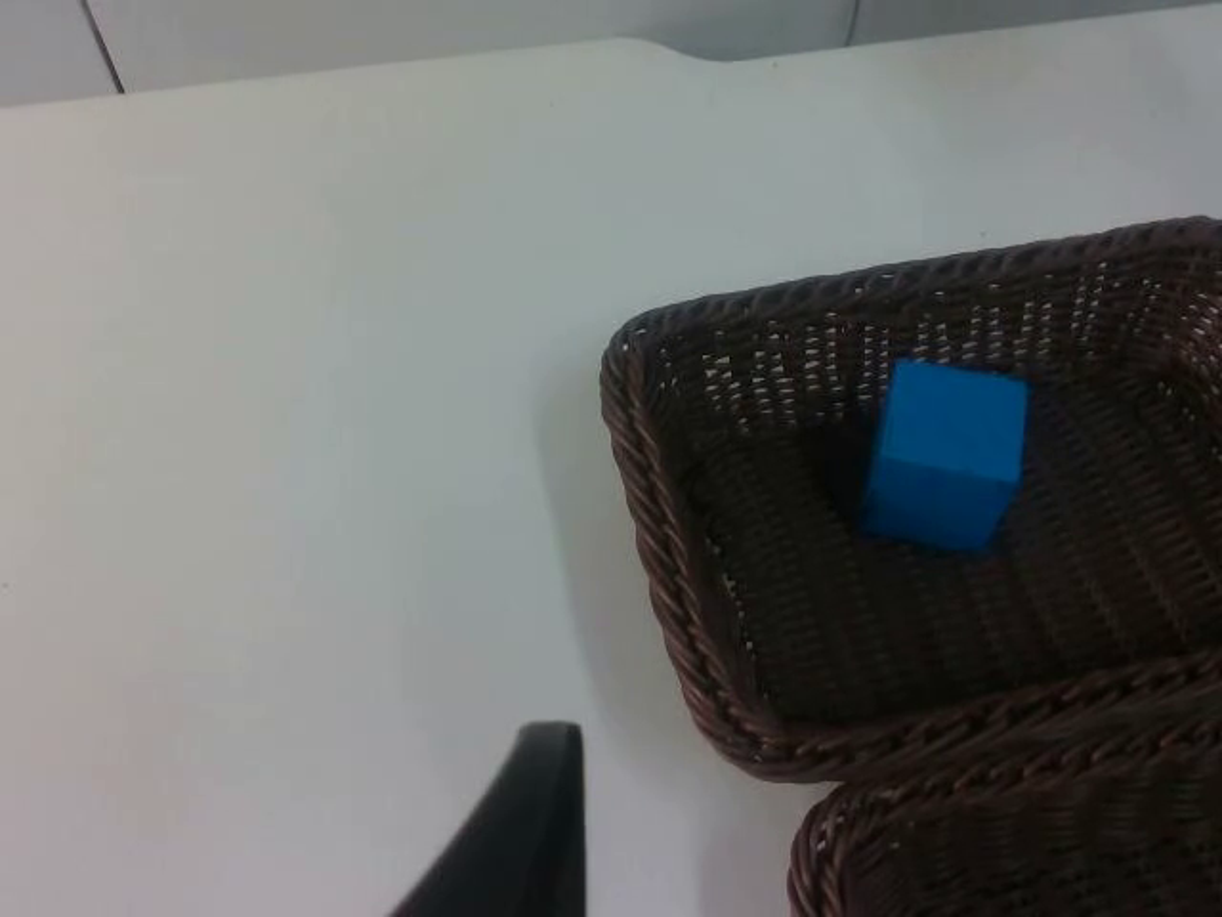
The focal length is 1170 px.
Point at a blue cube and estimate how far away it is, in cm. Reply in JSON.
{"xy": [948, 447], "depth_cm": 42.6}
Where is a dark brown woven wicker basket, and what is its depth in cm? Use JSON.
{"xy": [837, 654], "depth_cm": 44.0}
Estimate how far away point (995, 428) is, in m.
0.431
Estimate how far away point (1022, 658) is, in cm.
44.1
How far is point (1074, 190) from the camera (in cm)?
59.2
